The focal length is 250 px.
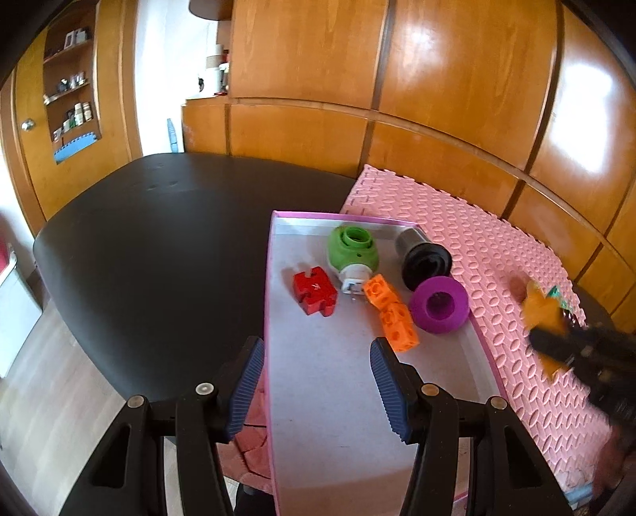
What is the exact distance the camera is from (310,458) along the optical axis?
0.133 m

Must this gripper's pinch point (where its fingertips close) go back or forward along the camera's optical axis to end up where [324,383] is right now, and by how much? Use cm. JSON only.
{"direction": "forward", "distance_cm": 4.4}

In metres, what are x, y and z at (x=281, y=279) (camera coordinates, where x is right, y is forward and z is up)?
(-0.034, 0.240, -0.002)

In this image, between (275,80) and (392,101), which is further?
(275,80)

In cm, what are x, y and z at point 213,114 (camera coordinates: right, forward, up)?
(-29.8, 54.6, 47.1)

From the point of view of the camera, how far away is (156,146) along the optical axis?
4.172 ft

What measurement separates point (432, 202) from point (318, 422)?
44.2 centimetres

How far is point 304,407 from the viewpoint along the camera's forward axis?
0.524ft

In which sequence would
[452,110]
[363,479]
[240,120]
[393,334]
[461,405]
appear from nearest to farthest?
[461,405] < [363,479] < [393,334] < [452,110] < [240,120]

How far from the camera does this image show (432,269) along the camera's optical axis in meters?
0.240

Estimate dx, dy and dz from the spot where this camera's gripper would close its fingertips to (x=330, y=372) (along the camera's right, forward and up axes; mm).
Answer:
(11, 51, -40)

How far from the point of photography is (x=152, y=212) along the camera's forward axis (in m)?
0.376

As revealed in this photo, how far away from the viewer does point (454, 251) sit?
0.329 meters

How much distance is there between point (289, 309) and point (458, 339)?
17.2cm

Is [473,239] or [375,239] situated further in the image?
[473,239]

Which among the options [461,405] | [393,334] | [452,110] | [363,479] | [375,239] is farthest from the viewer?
[452,110]

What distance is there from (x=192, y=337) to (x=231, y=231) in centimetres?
18.0

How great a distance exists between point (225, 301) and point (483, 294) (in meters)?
0.325

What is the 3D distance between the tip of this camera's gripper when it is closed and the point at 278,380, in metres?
0.066

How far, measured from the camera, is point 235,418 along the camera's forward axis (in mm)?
68

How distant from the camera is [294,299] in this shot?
0.741 feet

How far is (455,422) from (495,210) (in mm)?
611

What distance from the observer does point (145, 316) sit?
0.225 metres

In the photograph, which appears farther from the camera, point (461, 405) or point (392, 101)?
point (392, 101)

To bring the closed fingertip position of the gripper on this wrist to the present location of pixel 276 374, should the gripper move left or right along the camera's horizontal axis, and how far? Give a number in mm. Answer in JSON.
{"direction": "left", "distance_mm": 30}

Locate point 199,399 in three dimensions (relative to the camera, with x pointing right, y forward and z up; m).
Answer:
(-0.039, 0.068, -0.041)

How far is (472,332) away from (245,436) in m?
0.216
